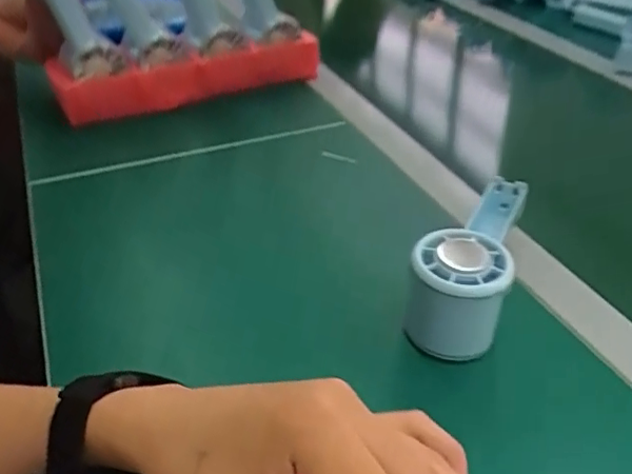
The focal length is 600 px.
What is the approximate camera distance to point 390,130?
650 millimetres

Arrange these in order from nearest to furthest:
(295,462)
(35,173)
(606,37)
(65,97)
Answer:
(295,462), (35,173), (65,97), (606,37)

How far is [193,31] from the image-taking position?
66.8 centimetres

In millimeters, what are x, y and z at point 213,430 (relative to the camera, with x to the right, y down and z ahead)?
(-35, 67, 207)

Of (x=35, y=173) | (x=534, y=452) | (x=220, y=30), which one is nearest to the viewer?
(x=534, y=452)

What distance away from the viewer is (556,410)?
0.410 meters

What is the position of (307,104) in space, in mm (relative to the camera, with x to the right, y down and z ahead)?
(-9, -135, 611)

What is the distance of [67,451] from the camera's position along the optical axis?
242 mm

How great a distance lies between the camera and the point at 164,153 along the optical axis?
1.774 ft

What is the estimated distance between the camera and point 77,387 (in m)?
0.249

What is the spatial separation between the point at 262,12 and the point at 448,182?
11.05 inches

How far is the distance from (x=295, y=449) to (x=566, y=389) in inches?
10.79

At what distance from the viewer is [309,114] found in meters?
0.585

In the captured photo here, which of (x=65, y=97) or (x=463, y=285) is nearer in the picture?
(x=463, y=285)

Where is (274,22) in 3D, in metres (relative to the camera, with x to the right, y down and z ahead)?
(-0.046, -0.239, 0.668)

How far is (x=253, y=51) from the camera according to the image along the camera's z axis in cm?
64.8

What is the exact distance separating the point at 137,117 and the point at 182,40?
0.108 metres

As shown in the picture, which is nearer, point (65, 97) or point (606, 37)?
point (65, 97)

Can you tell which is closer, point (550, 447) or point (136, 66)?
point (550, 447)

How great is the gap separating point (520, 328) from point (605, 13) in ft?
1.861

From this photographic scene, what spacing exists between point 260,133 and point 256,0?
0.592 ft

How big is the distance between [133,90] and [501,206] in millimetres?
383

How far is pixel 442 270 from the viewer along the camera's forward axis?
326 millimetres
